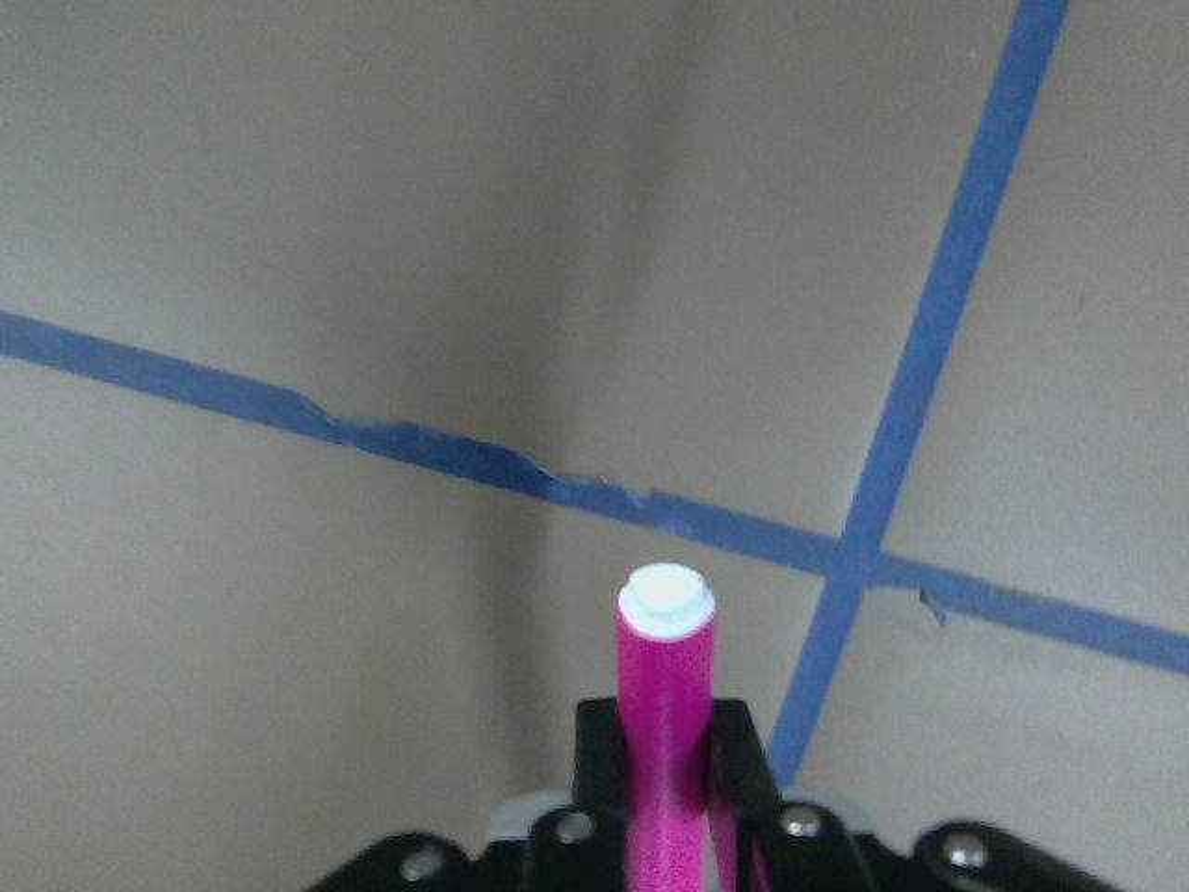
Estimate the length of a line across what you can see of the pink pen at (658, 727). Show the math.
Real span ≈ 1.5 cm
Edges: (621, 727), (708, 727)
Span in pixels = 708 − 621 = 87 px
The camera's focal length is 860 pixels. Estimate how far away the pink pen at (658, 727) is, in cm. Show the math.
Depth = focal length × real span ÷ span in pixels = 860 × 1.5 ÷ 87 = 14.8 cm
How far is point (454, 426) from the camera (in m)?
0.203
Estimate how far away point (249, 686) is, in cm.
22.3
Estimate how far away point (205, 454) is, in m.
0.207
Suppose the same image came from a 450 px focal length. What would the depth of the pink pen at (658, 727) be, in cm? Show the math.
Depth = focal length × real span ÷ span in pixels = 450 × 1.5 ÷ 87 = 7.8 cm
